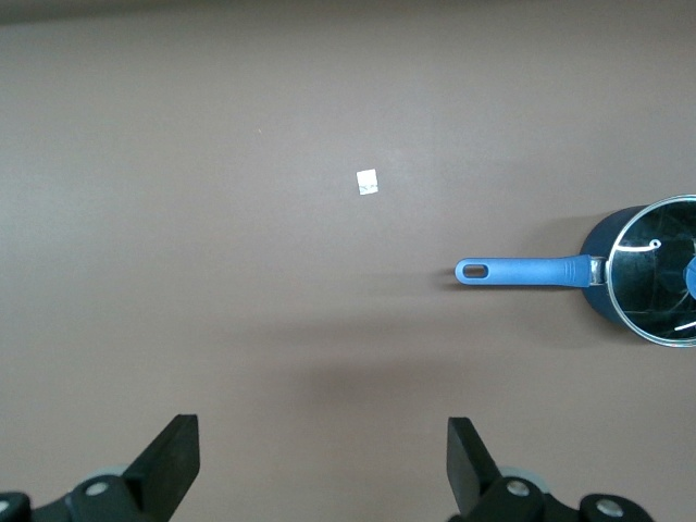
> Please tell me the depth of the small white tag seen at x=369, y=183 as seen from the camera. Answer in a sentence.
From the viewpoint of this photo, the small white tag seen at x=369, y=183 is 56.2 centimetres away.
> What's the camera depth reading for the point at x=16, y=176? Answer in a sentence.
The point at x=16, y=176 has a depth from the camera of 58.9 centimetres.
> How far does the camera sit from the point at x=582, y=241? Answer in a sentence.
The distance between the lens and the point at x=582, y=241 is 55.1 centimetres.
> Roughly how far is the small white tag seen at x=369, y=183 from the point at x=16, y=176 in the actual scene? Answer in a sentence.
The 3D distance between the small white tag seen at x=369, y=183 and the point at x=16, y=176 comes to 49.7 centimetres.
> Tell me how far into the scene the point at x=492, y=193 sits, measured from the camera. Answer in a sentence.
The estimated depth of the point at x=492, y=193 from the camera is 55.3 centimetres.
